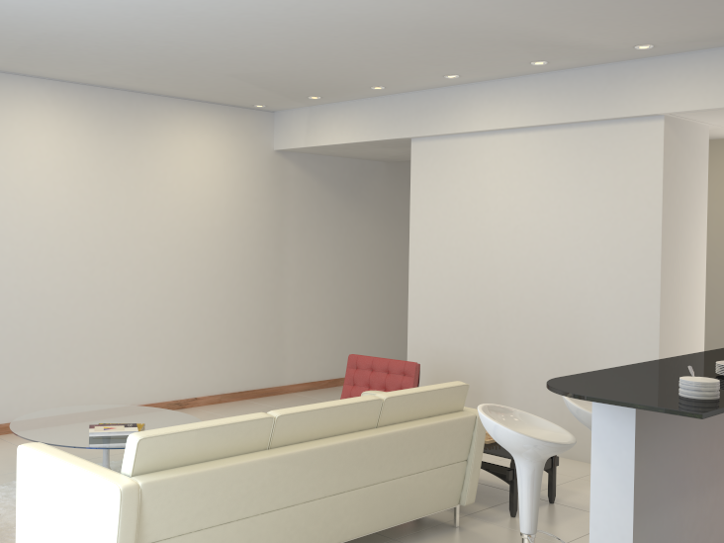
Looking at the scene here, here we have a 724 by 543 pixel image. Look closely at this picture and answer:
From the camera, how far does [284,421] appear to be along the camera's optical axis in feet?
14.1

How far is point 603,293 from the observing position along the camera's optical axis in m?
7.14

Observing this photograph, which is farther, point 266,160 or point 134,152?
point 266,160

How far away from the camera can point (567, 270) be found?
736 cm

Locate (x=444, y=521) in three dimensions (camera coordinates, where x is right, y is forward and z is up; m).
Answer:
(0.52, 5.63, -1.58)

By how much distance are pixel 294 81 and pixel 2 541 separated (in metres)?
4.61

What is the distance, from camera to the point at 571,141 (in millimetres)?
7311

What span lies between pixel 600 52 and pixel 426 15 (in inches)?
68.7

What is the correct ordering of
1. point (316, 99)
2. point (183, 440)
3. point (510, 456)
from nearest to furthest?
point (183, 440) < point (510, 456) < point (316, 99)

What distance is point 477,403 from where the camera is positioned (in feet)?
26.2

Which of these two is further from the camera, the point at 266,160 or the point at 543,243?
the point at 266,160

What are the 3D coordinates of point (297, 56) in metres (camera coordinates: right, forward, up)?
(-0.51, 6.77, 1.68)

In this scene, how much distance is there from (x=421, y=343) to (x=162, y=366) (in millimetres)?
2620

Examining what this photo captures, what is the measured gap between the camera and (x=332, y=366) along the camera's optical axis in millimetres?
10550

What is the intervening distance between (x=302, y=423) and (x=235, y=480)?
0.50 metres

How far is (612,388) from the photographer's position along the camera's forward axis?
11.6ft

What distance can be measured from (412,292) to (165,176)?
8.97 ft

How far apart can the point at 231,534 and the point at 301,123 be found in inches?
237

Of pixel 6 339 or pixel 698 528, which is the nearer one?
pixel 698 528

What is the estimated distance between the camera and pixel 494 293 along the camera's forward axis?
25.8 feet

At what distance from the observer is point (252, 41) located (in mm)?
6231

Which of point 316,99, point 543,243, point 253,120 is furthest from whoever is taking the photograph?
point 253,120

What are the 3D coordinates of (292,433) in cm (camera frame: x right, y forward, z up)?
(-35, 439, -81)
